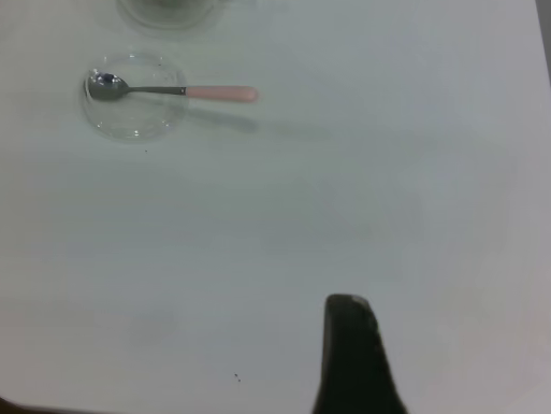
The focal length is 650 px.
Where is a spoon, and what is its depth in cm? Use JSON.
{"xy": [105, 86], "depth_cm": 54.1}
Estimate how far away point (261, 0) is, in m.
0.597
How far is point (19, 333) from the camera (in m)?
0.449
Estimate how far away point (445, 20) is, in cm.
59.6
